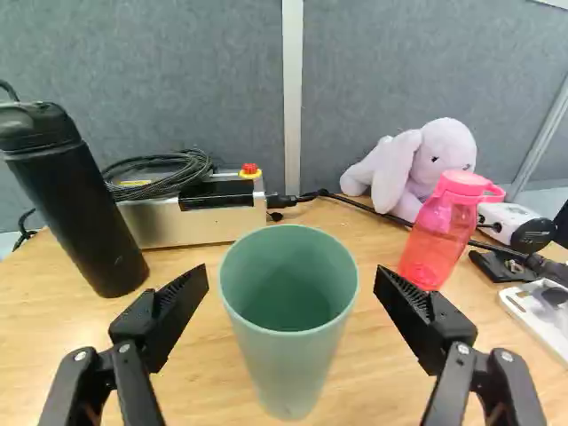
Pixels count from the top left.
[request] Say the depth of the table at pixel <200, 364>.
[a] 73 centimeters
[b] 42 centimeters
[c] 129 centimeters
[d] 24 centimeters
[reply] [d] 24 centimeters
[request] Give me the difference in range between the point at <193, 74> and the point at <82, 311>, the first being farther.
[a] 15 centimeters
[b] 8 centimeters
[reply] [a] 15 centimeters
[request] Say how far the table at pixel <200, 364> is from the point at <518, 315>.
[a] 128 centimeters
[b] 42 centimeters
[c] 73 centimeters
[d] 223 centimeters
[reply] [b] 42 centimeters
